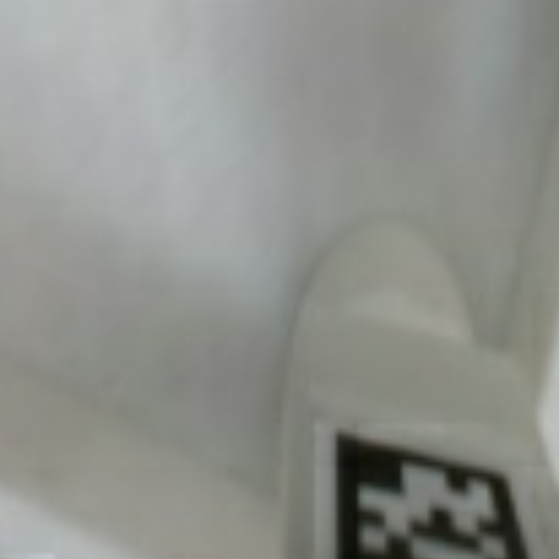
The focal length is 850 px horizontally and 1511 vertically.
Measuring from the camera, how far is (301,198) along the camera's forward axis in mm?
148

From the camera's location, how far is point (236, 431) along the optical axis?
155 mm

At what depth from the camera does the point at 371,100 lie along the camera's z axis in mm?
144

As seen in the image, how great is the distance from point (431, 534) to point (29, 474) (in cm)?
7.3

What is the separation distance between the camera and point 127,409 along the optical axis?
15.6 centimetres

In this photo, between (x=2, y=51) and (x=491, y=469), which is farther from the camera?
(x=2, y=51)

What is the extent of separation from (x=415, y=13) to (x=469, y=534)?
68mm

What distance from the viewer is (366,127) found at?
14.5cm

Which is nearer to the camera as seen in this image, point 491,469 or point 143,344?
point 491,469

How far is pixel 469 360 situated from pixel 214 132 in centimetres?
5.3

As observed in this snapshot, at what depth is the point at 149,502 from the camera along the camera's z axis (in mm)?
143

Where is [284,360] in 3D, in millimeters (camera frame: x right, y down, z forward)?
(1, 8, 153)

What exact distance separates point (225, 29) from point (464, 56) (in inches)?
1.58

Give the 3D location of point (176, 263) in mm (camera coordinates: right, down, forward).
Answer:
(-18, -2, 151)

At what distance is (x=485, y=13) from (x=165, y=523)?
7.0cm

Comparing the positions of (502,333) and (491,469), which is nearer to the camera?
(491,469)

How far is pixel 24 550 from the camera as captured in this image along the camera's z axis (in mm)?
132

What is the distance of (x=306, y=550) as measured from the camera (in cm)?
8.1

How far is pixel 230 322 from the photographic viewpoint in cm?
15.2

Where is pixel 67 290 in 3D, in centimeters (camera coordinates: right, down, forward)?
(-3.6, 0.1, 15.3)

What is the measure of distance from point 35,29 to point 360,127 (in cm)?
5.4
